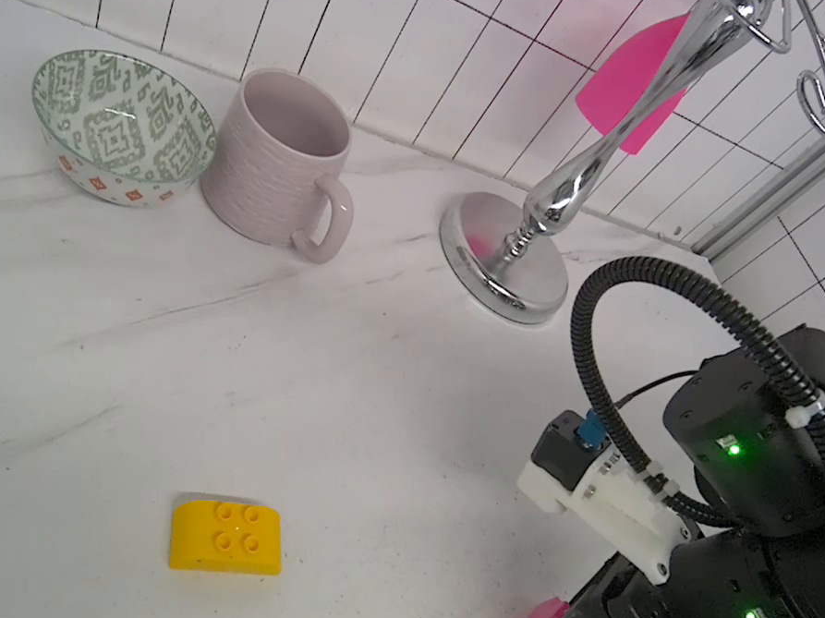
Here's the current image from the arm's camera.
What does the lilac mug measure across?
0.090 m
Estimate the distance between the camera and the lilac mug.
0.444 m
